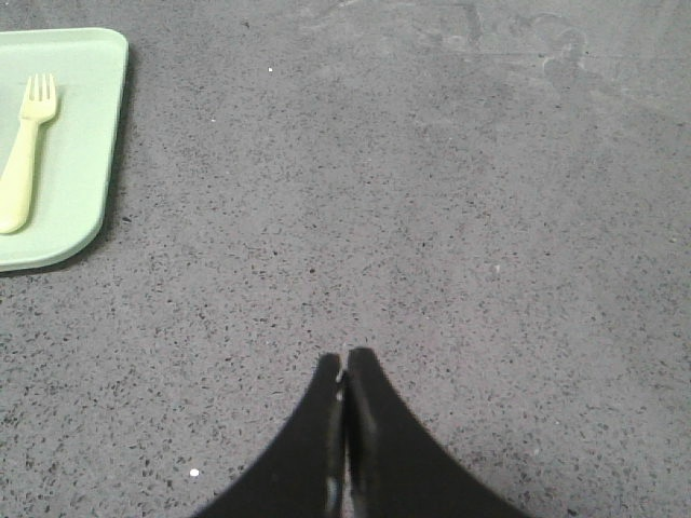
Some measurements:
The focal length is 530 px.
The distance between the camera and the surface at (500, 393) comes out to 11 inches.
The z-distance from the camera to the surface at (338, 423) is 3 inches.
The surface at (49, 218) is at a depth of 13 inches.
From the camera's viewpoint, the closer of the surface at (218, 68) and the surface at (305, 377) is the surface at (305, 377).
